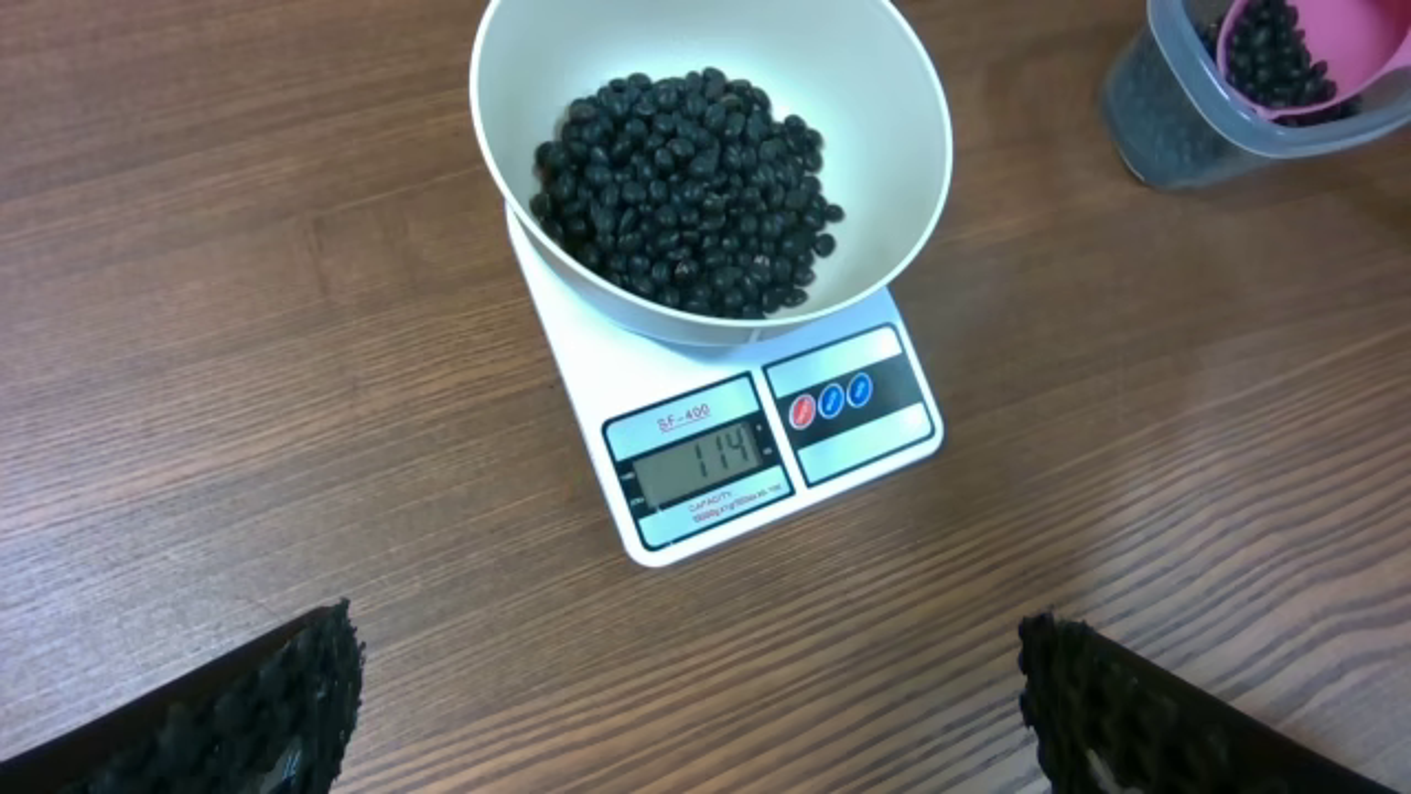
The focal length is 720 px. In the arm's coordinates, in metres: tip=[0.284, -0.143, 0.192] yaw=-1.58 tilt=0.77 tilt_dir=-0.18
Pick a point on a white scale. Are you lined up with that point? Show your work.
White scale: pixel (750, 431)
Spot straight below the gripper: (618, 629)
Error right in the image ≈ 0.049 m
Error up in the image ≈ 0.080 m
Image right, in the arm's axes = (cos(yaw), sin(yaw)) = (cos(-1.58), sin(-1.58)) = (-0.009, -1.000)
Image up, in the arm's axes = (-sin(yaw), cos(yaw)) = (1.000, -0.009)
Move = error right × image right + error up × image up = 0.049 × (-0.009, -1.000) + 0.080 × (1.000, -0.009) = (0.080, -0.050) m
Target = tip + move = (0.284, -0.143) + (0.080, -0.050) = (0.364, -0.193) m
Distance to move = √(0.080² + (-0.050)²) = 0.094 m
Lined up (within 0.02 m)? 0.094 ≥ 0.02, so no
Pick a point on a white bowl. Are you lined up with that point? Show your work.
White bowl: pixel (711, 164)
Spot straight below the gripper: (618, 629)
Error right in the image ≈ 0.024 m
Error up in the image ≈ 0.177 m
Image right, in the arm's axes = (cos(yaw), sin(yaw)) = (cos(-1.58), sin(-1.58)) = (-0.009, -1.000)
Image up, in the arm's axes = (-sin(yaw), cos(yaw)) = (1.000, -0.009)
Move = error right × image right + error up × image up = 0.024 × (-0.009, -1.000) + 0.177 × (1.000, -0.009) = (0.177, -0.026) m
Target = tip + move = (0.284, -0.143) + (0.177, -0.026) = (0.461, -0.169) m
Distance to move = √(0.177² + (-0.026)²) = 0.179 m
Lined up (within 0.02 m)? 0.179 ≥ 0.02, so no
